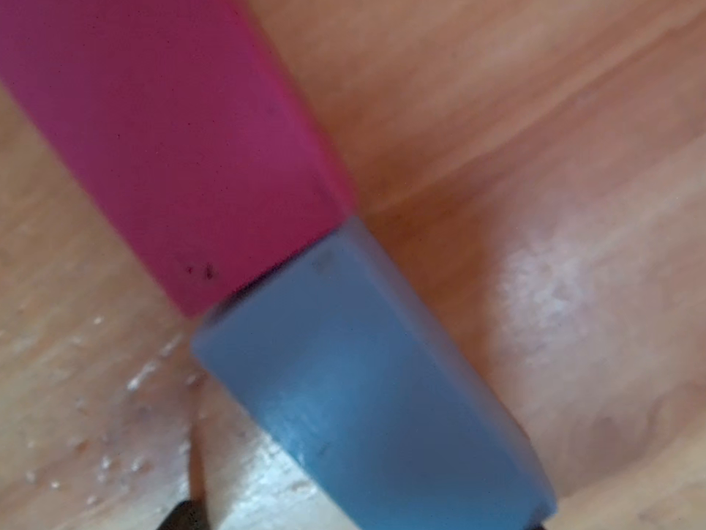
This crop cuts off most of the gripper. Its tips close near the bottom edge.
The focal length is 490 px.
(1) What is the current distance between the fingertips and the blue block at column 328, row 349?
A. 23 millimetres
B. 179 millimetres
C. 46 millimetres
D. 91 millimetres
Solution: C
